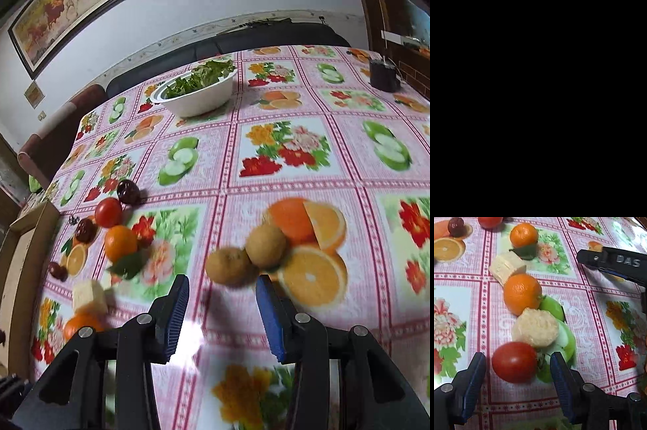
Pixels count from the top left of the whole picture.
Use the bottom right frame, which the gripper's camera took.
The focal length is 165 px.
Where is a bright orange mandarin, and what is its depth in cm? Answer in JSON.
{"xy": [522, 294], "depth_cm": 12.8}
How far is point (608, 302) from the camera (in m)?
0.19
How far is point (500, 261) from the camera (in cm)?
14.4
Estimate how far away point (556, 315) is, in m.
0.16
